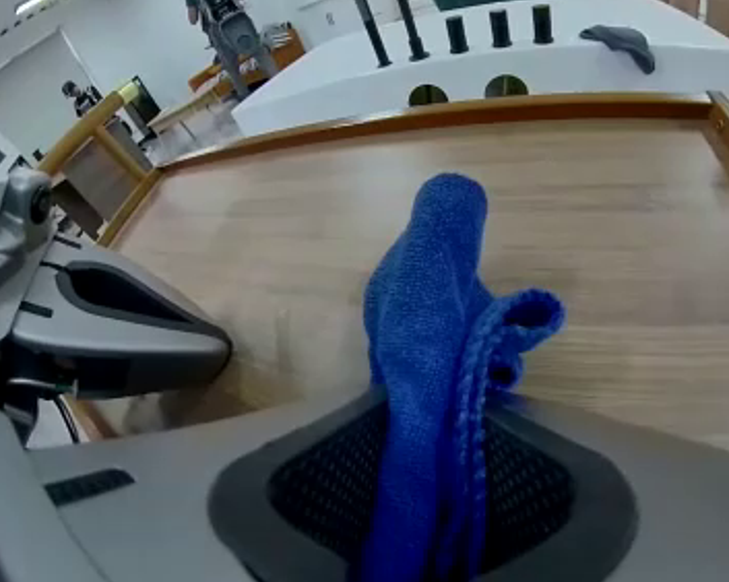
Of the point at (350, 19) and the cloth @ (438, 312), the one nearer the lens is the cloth @ (438, 312).
Measured from the camera, the farther of the point at (496, 327) and the point at (659, 75) is the point at (659, 75).
Measured from the camera, the point at (484, 349) is 9 centimetres away.
The image puts the point at (488, 29) at a depth of 62 centimetres.
The scene depth at the point at (529, 60) is 51 centimetres.
The scene depth at the point at (713, 137) is 10 centimetres.
From the cloth @ (438, 312) to the point at (659, 75) it is 80 centimetres.
